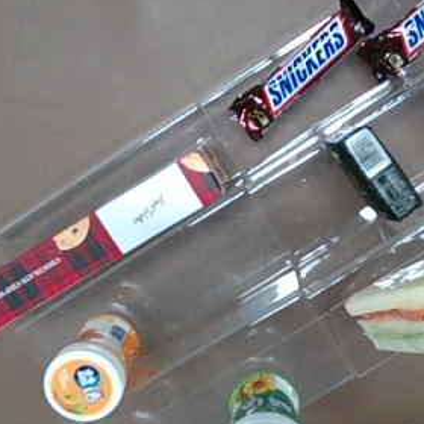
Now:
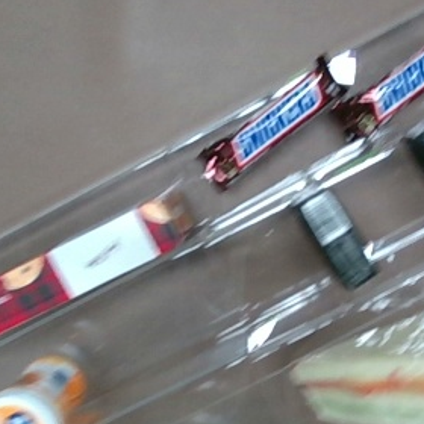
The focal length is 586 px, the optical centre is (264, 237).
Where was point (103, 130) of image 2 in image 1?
[132, 91]
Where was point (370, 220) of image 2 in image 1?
[407, 155]
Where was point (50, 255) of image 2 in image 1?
[96, 214]
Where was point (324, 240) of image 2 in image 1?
[370, 172]
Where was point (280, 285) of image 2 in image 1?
[324, 226]
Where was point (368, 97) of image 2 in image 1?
[396, 32]
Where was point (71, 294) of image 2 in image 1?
[122, 250]
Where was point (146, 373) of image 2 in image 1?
[194, 326]
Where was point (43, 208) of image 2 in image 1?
[80, 173]
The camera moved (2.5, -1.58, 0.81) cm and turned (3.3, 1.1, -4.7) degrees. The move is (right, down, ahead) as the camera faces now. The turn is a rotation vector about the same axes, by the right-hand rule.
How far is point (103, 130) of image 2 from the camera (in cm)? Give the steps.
Same point in image 1: (132, 91)
Lens distortion: small
Corrected for the turn = (132, 91) rotated by (-3.3, -1.1, 4.7) degrees = (133, 115)
Parallax in x = 133 - 103 = 30 px
Pixels from centre = 133 - 264 = -131 px
Depth = (focal length × move right - pixels from centre × move ahead) / parallax = (586 × 2.5 - (-131) × 0.81) / 30 = (1465 - (-106.11)) / 30 = 1571.11 / 30 = 52.4 cm
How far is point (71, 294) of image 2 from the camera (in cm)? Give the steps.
Same point in image 1: (122, 250)
Lens distortion: small
Corrected for the turn = (122, 250) rotated by (-3.3, -1.1, 4.7) degrees = (108, 272)
Parallax in x = 108 - 71 = 37 px
Pixels from centre = 108 - 264 = -156 px
Depth = (focal length × move right - pixels from centre × move ahead) / parallax = (586 × 2.5 - (-156) × 0.81) / 37 = (1465 - (-126.36)) / 37 = 1591.36 / 37 = 43.0 cm
